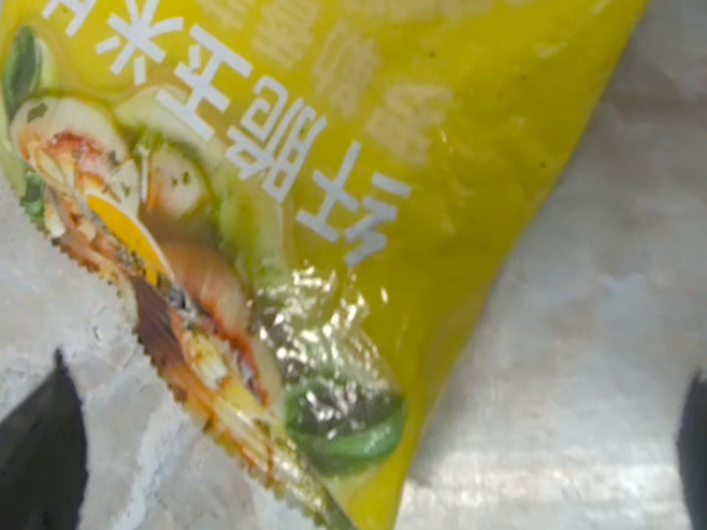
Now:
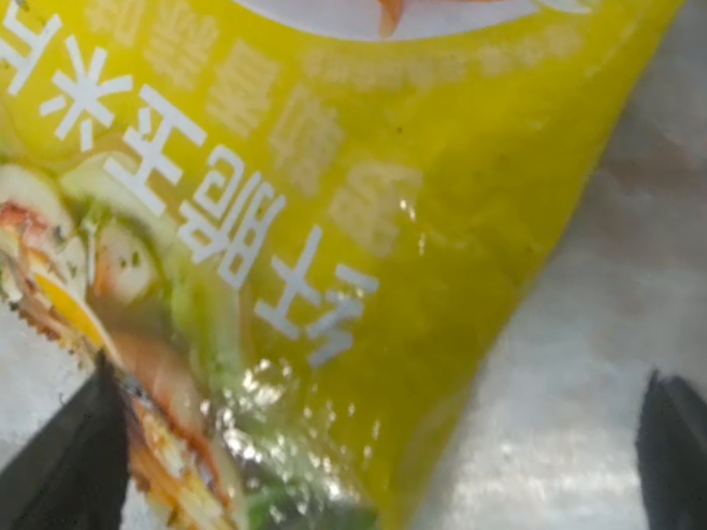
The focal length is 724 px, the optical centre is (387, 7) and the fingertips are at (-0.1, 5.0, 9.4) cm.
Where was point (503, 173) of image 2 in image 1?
[522, 92]
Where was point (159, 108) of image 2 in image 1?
[208, 44]
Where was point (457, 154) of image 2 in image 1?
[482, 74]
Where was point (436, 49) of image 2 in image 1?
out of view
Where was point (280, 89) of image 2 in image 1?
[322, 24]
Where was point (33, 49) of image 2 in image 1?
out of view
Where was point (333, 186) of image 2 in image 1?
[370, 106]
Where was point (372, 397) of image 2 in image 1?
[403, 292]
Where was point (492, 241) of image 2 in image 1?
[511, 154]
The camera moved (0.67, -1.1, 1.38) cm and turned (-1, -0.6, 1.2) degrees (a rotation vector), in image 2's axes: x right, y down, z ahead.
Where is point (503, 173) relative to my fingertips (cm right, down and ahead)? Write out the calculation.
Same point in image 1: (522, 92)
Lens distortion: small
Without the rotation = (522, 92) rotated by (1, 0.6, -1.2) degrees = (531, 76)
Shift in y = 76 - 173 = -97 px
Pixels from centre = 76 - 7 = 69 px
Depth = (focal length * move down - pixels from centre * move ahead) / shift = (724 * (-1.1) - 69 * 1.38) / (-97) = (-796.4 - 95.22) / (-97) = -891.62 / (-97) = 9.2 cm
Right of the camera = (x - centre x) * depth / focal length = (503 - 387) * 9.2 / 724 = 1.5 cm
Down from the camera = (y - centre y) * depth / focal length = (173 - 7) * 9.2 / 724 = 2.1 cm
Offset = (right, down, depth) - fingertips = (1.5, 2.1, 9.2) - (-0.1, 5.0, 9.4) = (1.6, -2.9, -0.2) cm
Between the fingers? no
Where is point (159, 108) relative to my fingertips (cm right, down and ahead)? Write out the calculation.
Same point in image 1: (208, 44)
Lens distortion: small
Without the rotation = (208, 44) rotated by (1, 0.6, -1.2) degrees = (217, 35)
Shift in y = 35 - 108 = -73 px
Pixels from centre = 35 - 7 = 28 px
Depth = (focal length * move down - pixels from centre * move ahead) / shift = (724 * (-1.1) - 28 * 1.38) / (-73) = (-796.4 - 38.64) / (-73) = -835.04 / (-73) = 11.4 cm
Right of the camera = (x - centre x) * depth / focal length = (159 - 387) * 11.4 / 724 = -3.6 cm
Down from the camera = (y - centre y) * depth / focal length = (108 - 7) * 11.4 / 724 = 1.6 cm
Offset = (right, down, depth) - fingertips = (-3.6, 1.6, 11.4) - (-0.1, 5.0, 9.4) = (-3.5, -3.4, 2.0) cm
Between the fingers? no
